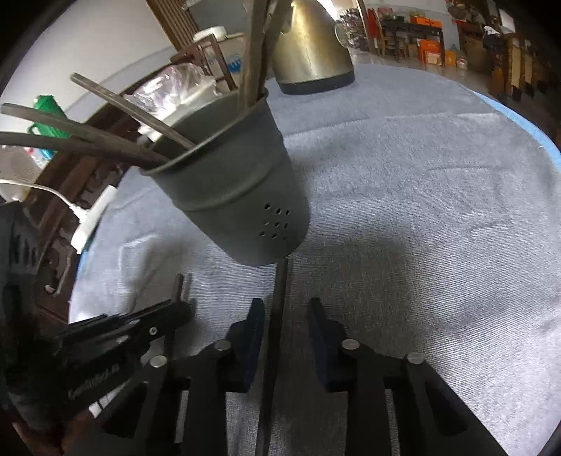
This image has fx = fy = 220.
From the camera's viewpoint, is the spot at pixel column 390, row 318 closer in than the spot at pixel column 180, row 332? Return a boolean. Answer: True
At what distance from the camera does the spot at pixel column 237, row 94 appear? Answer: 10.8 cm from the camera.
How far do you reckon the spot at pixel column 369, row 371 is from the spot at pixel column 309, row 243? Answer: Estimated: 10.3 cm.
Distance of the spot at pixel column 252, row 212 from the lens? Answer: Roughly 11.0 cm.
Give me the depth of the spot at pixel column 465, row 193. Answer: It's 13.1 cm away.
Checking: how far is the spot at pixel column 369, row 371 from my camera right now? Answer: 6.3 cm or so.
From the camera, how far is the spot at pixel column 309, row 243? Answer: It's roughly 15.4 cm from the lens.
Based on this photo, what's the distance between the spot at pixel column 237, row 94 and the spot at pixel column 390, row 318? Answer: Straight line: 16.5 cm.
